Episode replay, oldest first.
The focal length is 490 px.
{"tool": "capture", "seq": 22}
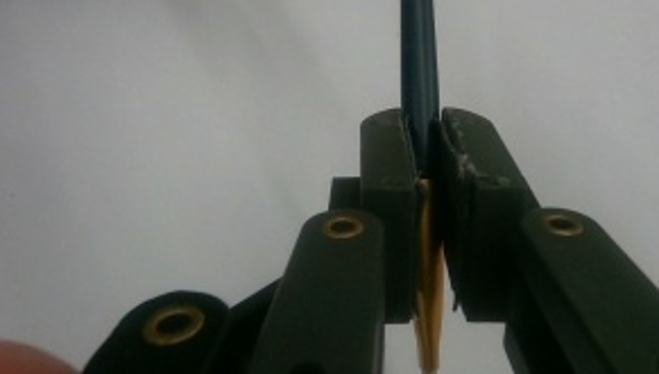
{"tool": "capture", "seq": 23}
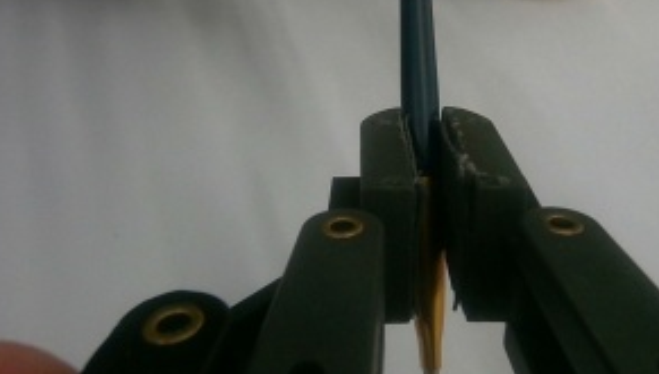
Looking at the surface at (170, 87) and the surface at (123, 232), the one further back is the surface at (170, 87).
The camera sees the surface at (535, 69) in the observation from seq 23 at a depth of ten inches.
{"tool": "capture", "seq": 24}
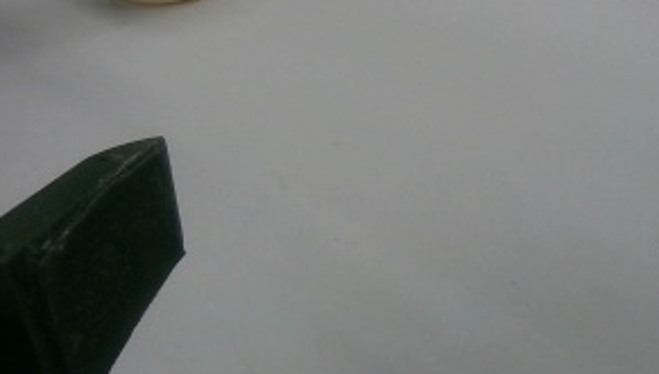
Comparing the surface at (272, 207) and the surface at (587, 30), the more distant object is the surface at (587, 30).
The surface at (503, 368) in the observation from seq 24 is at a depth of six inches.
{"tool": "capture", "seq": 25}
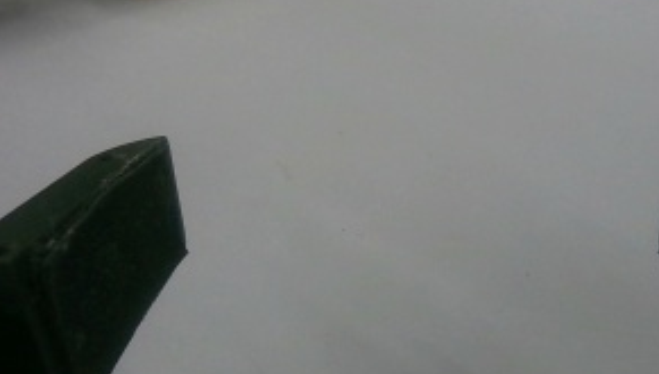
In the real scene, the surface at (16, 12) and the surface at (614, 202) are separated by seventeen inches, point to point.
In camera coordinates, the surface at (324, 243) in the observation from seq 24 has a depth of eight inches.
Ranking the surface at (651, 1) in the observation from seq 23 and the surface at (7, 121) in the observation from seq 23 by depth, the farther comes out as the surface at (651, 1) in the observation from seq 23.
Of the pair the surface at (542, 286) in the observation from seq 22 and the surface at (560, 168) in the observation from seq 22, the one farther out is the surface at (560, 168) in the observation from seq 22.
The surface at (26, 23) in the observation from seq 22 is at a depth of eight inches.
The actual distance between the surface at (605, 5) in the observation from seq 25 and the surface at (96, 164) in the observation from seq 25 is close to thirteen inches.
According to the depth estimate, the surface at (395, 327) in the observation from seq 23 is seven inches from the camera.
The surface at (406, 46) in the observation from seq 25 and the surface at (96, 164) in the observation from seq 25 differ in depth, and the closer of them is the surface at (96, 164) in the observation from seq 25.
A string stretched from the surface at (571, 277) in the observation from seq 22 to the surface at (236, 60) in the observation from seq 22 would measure seven inches.
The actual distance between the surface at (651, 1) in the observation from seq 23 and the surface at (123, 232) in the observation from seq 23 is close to thirteen inches.
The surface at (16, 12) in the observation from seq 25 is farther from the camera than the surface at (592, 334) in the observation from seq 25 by ten inches.
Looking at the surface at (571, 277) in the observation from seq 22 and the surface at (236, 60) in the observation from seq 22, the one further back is the surface at (236, 60) in the observation from seq 22.
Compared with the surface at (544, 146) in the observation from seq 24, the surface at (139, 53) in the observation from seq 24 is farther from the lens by five inches.
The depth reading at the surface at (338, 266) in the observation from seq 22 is three inches.
